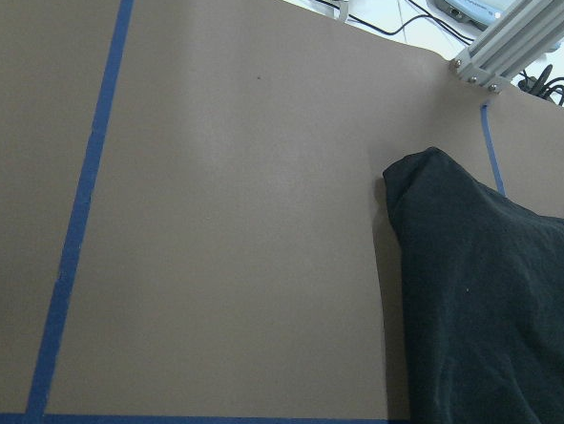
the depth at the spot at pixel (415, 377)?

32.0 cm.

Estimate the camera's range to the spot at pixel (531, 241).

44.2 cm.

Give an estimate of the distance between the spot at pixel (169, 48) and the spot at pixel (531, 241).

38.7 cm.

